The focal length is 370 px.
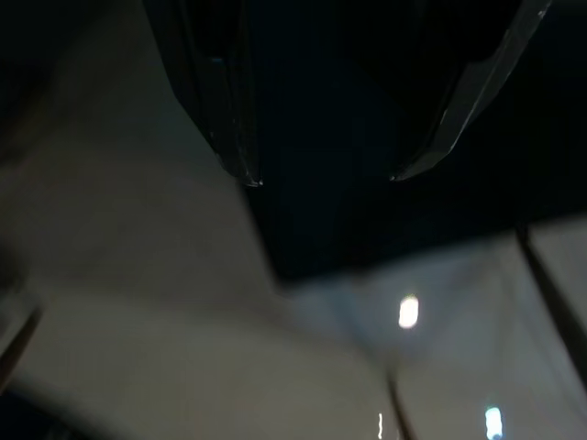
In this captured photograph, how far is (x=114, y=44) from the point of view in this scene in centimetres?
84.2

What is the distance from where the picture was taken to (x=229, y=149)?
88 millimetres

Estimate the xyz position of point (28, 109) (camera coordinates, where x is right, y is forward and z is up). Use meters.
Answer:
(-0.617, 0.838, 0.262)

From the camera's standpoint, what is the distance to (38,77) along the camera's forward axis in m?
0.813

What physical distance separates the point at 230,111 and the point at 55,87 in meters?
0.999

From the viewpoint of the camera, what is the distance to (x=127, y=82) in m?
0.859

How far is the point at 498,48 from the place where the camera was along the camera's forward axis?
70 mm

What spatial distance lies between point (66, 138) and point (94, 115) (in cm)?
9.7

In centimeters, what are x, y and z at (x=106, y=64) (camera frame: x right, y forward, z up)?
(-44.3, 85.1, 37.1)

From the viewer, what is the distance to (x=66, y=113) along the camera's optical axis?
87.7 centimetres

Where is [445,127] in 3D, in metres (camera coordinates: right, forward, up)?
(0.033, 0.081, 0.021)

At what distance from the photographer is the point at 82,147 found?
90.0 cm

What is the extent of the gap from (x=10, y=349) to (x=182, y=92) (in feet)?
4.092

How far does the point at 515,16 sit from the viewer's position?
0.216ft

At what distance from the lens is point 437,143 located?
85 mm
